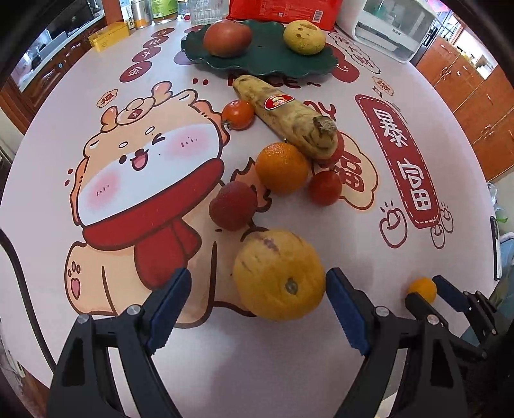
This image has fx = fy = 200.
Against the dark green plate located at 257,62, in depth from the camera, the large yellow fruit located at 279,274 is closer.
Given the location of the spotted banana located at 289,117, the move that brings the large yellow fruit located at 279,274 there in camera terms is 1.3cm to the right, 9.9cm up and 3.9cm forward.
The vertical direction in the picture that takes the dark green plate located at 257,62 to the red strawberry-like fruit located at 232,205 is down.
the dark green plate located at 257,62 is the destination; in depth from the camera, the red strawberry-like fruit located at 232,205 goes farther
